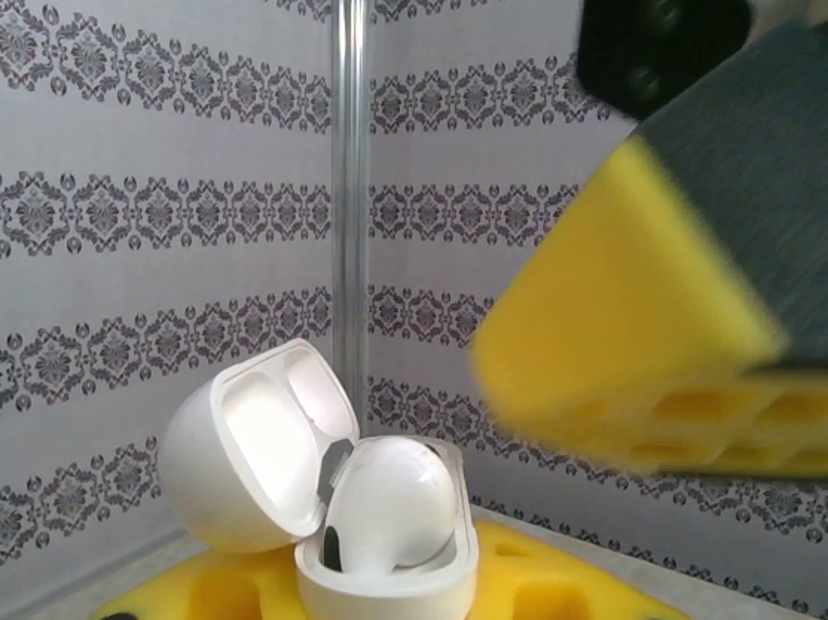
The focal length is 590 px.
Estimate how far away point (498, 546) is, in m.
0.078
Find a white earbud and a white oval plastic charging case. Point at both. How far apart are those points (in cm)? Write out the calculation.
White earbud: at (391, 507), depth ≈ 6.7 cm
White oval plastic charging case: at (266, 425), depth ≈ 7.5 cm
Gap across the image ≈ 1.8 cm
Depth gap = 7.5 - 6.7 = 0.8 cm
Straight-line distance = sqrt(gap across the image^2 + depth gap^2) = sqrt(1.8^2 + 0.8^2) = 2.0 cm
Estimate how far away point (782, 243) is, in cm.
6.3
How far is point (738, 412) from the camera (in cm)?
7.3
